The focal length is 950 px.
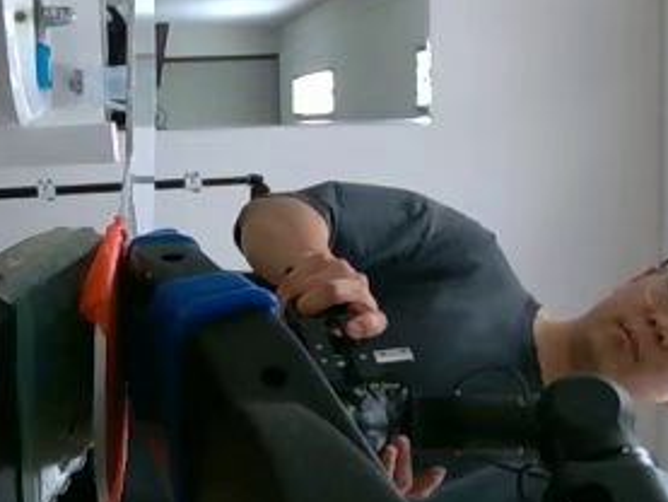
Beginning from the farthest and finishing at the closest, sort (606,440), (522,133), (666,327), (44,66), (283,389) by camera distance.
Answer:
(522,133) → (44,66) → (666,327) → (606,440) → (283,389)

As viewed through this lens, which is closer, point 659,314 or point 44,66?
point 659,314

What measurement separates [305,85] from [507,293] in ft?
6.126

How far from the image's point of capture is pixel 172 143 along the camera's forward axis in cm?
267.5

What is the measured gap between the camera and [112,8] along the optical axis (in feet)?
8.453

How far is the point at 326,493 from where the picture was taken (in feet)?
0.239

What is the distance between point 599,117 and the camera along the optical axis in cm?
292.0

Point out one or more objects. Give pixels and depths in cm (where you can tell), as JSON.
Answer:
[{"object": "disc", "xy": [141, 30]}, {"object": "orange-red handle", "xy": [109, 394]}, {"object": "person", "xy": [495, 305], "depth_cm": 119.0}]

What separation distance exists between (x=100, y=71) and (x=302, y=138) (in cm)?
61.3

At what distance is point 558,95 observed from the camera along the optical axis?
2884 millimetres

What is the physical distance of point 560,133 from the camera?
2.903 metres

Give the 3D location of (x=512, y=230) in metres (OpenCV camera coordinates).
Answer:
(0.523, -0.062, 2.917)

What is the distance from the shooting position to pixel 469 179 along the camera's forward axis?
286.6cm

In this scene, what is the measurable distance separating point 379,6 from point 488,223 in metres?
0.738

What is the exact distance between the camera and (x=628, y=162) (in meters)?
2.958

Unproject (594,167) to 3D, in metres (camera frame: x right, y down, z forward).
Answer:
(0.767, -0.249, 2.939)

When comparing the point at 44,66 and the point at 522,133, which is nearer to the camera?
the point at 44,66

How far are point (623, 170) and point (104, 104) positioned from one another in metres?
1.552
